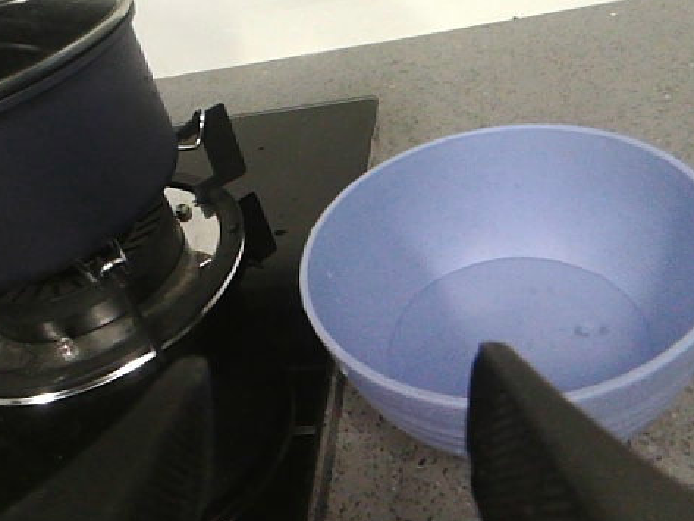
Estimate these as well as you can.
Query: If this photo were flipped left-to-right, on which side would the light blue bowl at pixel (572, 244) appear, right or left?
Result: Left.
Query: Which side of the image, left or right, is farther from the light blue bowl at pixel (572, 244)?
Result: Left.
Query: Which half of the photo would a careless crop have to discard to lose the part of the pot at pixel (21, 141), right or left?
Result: Left.
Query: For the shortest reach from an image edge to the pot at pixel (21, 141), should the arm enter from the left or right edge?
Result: Left.
